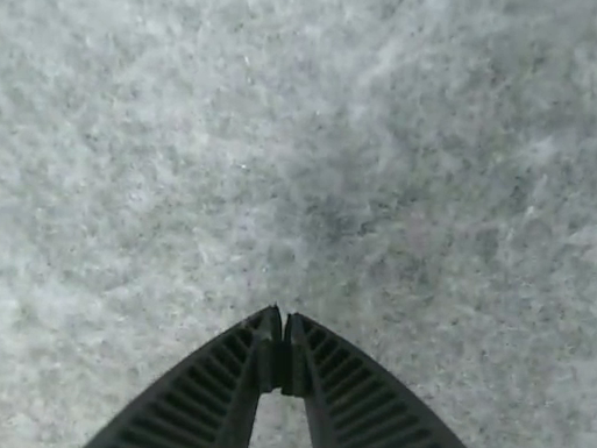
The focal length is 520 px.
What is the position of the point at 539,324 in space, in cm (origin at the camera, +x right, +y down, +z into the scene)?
(6.4, 2.6, 13.5)

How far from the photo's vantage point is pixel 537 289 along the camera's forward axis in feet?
0.440

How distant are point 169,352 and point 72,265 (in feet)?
0.107

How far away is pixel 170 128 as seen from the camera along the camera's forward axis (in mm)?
132

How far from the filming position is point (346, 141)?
0.427ft

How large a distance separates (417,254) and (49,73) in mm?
100

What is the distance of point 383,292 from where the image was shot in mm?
135

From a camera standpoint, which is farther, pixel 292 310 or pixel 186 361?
pixel 292 310

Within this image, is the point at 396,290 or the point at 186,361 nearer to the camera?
the point at 186,361

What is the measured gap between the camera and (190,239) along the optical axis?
13.5 centimetres

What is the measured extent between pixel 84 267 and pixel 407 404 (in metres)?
0.088

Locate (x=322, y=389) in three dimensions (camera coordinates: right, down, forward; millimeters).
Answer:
(5, 32, 99)

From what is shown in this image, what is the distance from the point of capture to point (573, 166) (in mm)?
129

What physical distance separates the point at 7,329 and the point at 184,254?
50 mm

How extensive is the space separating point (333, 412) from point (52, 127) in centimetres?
9.6

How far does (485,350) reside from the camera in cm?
13.7

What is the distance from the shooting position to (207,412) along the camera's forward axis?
0.091 m

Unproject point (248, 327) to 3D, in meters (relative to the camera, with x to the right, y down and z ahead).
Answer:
(-0.011, 0.023, 0.118)

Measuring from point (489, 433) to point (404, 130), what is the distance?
0.086 metres

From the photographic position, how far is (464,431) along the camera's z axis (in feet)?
0.463

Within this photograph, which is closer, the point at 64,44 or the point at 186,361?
the point at 186,361
